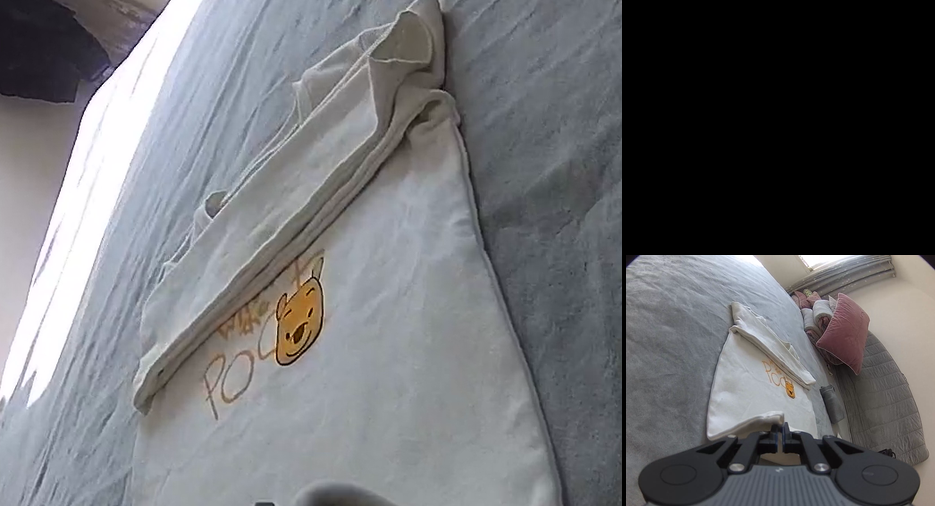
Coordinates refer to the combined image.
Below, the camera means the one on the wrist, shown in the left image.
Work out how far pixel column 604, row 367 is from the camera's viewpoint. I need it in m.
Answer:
0.195 m from the camera.
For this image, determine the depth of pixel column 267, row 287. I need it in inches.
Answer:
It's roughly 17.0 in from the lens.
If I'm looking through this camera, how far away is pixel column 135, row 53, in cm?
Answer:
Approximately 170.1 cm.
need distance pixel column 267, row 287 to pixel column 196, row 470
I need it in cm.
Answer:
They're about 12.6 cm apart.
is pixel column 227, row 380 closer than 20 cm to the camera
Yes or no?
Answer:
No.
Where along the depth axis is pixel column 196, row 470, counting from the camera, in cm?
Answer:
It's roughly 40.0 cm from the lens.
